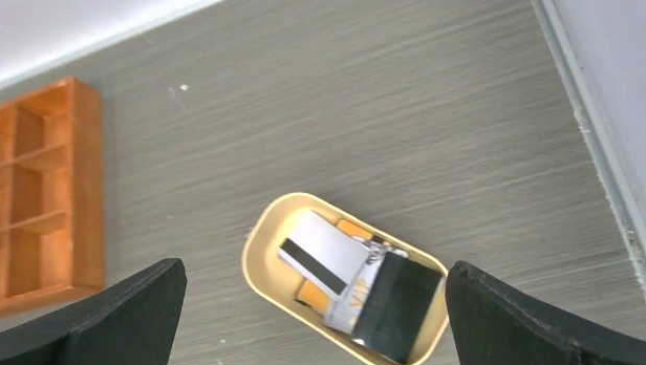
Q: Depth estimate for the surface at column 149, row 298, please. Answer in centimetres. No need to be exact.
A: The depth at the surface at column 149, row 298 is 12 cm.
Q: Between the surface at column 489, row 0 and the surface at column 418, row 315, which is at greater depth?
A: Of the pair the surface at column 489, row 0 and the surface at column 418, row 315, the one farther out is the surface at column 489, row 0.
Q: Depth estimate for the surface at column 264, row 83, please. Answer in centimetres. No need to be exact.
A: The distance between the lens and the surface at column 264, row 83 is 53 cm.
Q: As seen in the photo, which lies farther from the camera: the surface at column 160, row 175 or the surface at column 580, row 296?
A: Checking the surface at column 160, row 175 against the surface at column 580, row 296, the farther from the camera turns out to be the surface at column 160, row 175.
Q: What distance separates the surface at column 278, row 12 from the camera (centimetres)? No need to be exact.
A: Looking through the camera, the surface at column 278, row 12 is about 56 cm away.
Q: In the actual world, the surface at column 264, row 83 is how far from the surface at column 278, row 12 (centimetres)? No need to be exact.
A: The direct distance between the surface at column 264, row 83 and the surface at column 278, row 12 works out to 10 cm.
